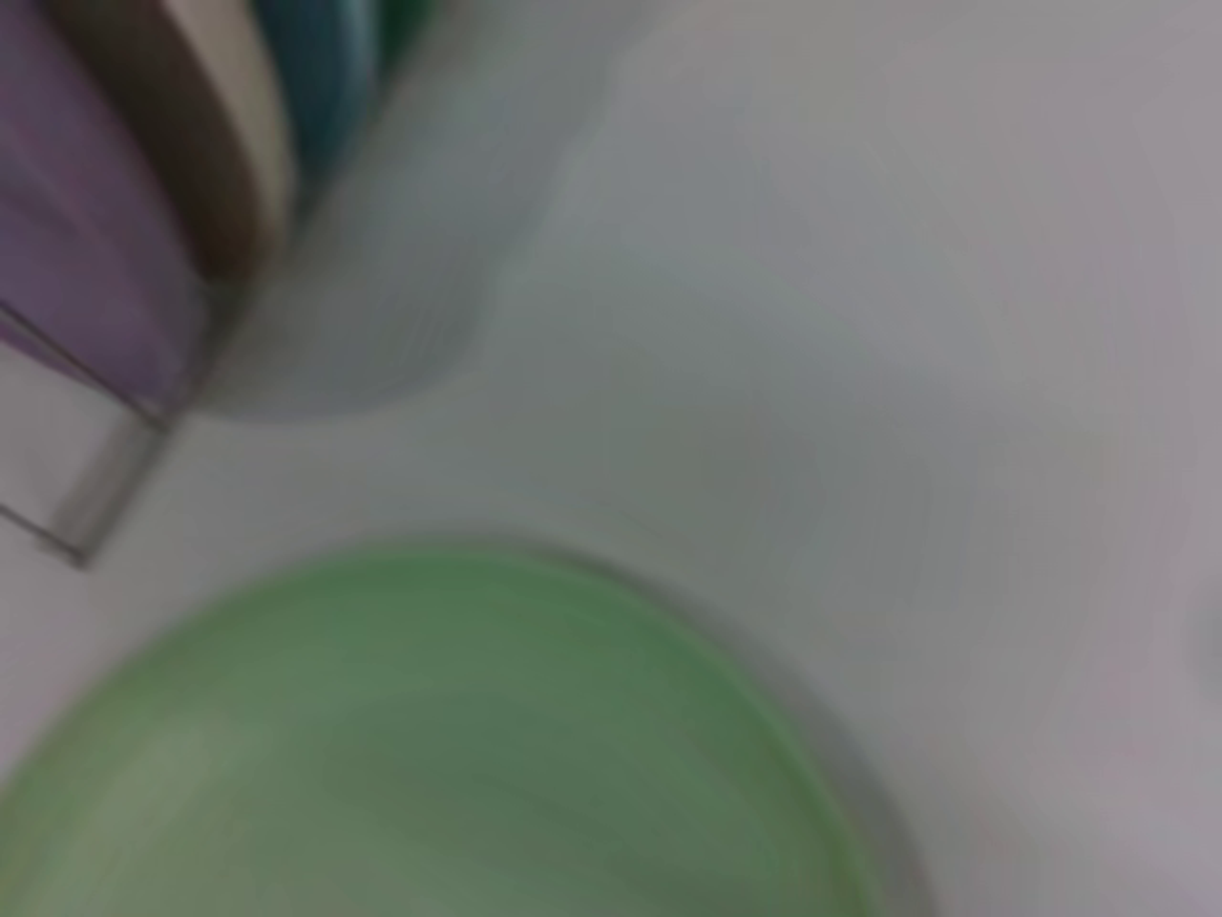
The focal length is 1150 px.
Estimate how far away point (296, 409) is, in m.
0.29
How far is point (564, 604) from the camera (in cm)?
24.8
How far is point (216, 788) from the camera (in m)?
0.25
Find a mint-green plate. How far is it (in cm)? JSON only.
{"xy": [422, 747], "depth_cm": 24.0}
